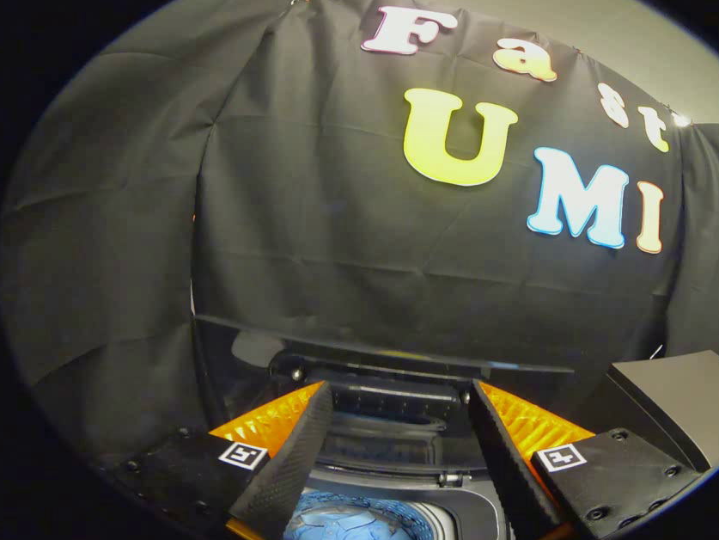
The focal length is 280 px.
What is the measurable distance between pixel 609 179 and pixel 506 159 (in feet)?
1.279

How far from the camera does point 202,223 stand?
1.918ft

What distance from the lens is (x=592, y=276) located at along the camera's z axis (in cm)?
64.5

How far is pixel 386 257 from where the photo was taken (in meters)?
0.701

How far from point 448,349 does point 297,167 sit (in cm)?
68.5

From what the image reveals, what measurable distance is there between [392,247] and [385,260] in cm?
4.1

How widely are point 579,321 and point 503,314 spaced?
0.290m

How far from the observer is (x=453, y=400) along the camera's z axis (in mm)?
206

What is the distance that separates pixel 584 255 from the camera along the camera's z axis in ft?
2.100

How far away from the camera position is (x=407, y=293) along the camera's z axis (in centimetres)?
71.9

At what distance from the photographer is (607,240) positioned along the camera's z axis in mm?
618

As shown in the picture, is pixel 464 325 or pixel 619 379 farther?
pixel 464 325

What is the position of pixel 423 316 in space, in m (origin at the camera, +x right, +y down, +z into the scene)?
(0.168, 0.141, 0.729)

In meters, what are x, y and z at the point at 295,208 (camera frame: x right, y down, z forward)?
(-0.155, -0.167, 0.648)

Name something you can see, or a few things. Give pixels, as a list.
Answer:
- grey slanted panel (691, 404)
- top-loading washing machine (472, 516)
- dark glass lid (385, 358)

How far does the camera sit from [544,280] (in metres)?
0.673

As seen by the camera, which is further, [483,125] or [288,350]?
[483,125]

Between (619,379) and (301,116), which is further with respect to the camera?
(301,116)
